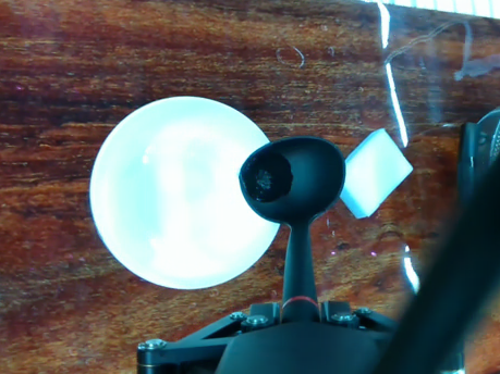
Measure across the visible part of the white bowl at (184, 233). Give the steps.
True size ≈ 18.0 cm
Edge pixels: (169, 98), (193, 288)
Size in pixels = √((193 − 169)² + (288 − 98)²) = 192 px
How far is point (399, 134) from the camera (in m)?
0.691
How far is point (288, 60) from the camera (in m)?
0.625
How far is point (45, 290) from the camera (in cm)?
47.2
